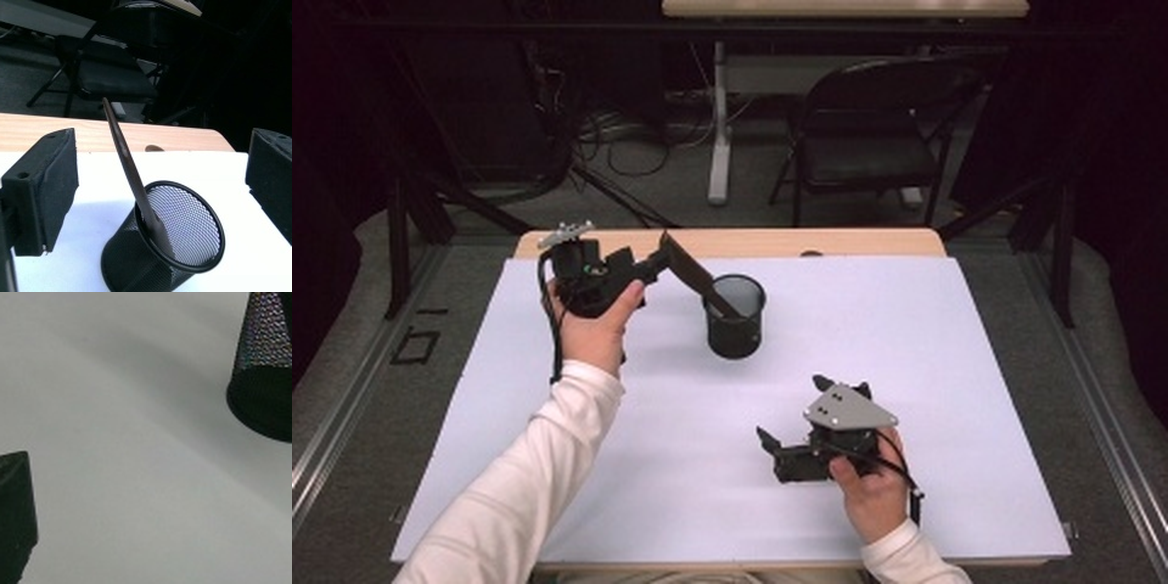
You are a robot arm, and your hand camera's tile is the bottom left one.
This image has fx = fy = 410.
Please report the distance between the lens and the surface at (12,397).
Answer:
27.8 cm or so.
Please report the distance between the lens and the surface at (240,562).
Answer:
19.3 cm or so.
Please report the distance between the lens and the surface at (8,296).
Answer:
38.2 cm or so.
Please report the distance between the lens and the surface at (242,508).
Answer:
21.7 cm or so.
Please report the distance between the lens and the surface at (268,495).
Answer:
22.5 cm or so.
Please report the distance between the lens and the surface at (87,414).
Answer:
26.9 cm or so.
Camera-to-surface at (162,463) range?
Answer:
24.0 cm or so.
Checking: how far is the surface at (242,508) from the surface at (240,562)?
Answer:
About 3.3 cm.
